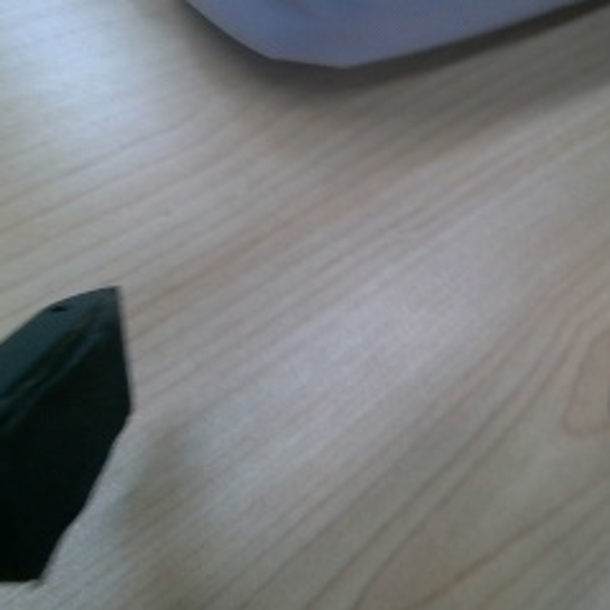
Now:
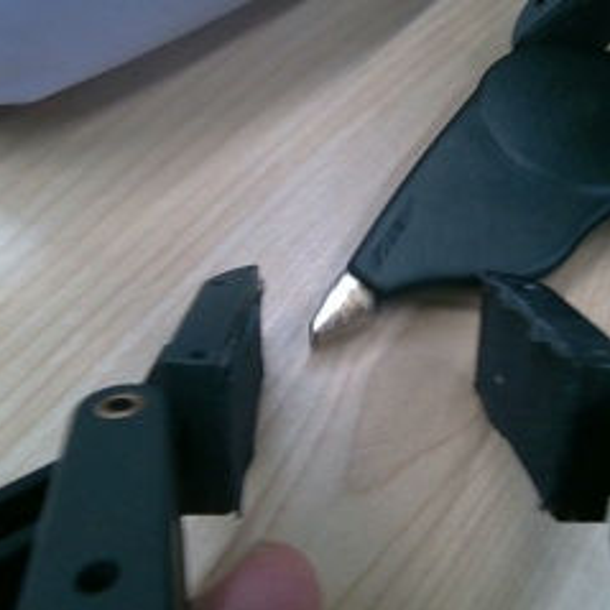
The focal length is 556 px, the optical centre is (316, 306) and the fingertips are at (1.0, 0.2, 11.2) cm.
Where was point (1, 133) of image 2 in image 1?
[289, 88]
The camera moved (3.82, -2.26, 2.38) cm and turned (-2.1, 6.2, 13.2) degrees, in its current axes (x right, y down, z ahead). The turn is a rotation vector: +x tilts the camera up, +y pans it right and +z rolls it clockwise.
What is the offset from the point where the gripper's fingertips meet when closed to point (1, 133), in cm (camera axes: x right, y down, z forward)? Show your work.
In image 1: (289, 88)
Lens distortion: small
With the camera's turn undone = (289, 88) rotated by (2.1, -6.2, -13.2) degrees = (174, 80)
Shift in x = 174 − 1 = 173 px
Pixels from centre = 174 − 316 = -142 px
Depth = (focal length × move right − pixels from centre × move ahead) / shift = (556 × 3.82 − (-142) × 2.38) / 173 = (2123.92 − (-337.96)) / 173 = 2461.88 / 173 = 14.2 cm
Right of the camera = (x − centre x) × depth / focal length = (1 − 316) × 14.2 / 556 = -8.0 cm
Down from the camera = (y − centre y) × depth / focal length = (133 − 306) × 14.2 / 556 = -4.4 cm
Offset = (right, down, depth) − fingertips = (-8.0, -4.4, 14.2) − (1.0, 0.2, 11.2) = (-9.0, -4.6, 3.0) cm
Would the fingertips close on that exact spot? no
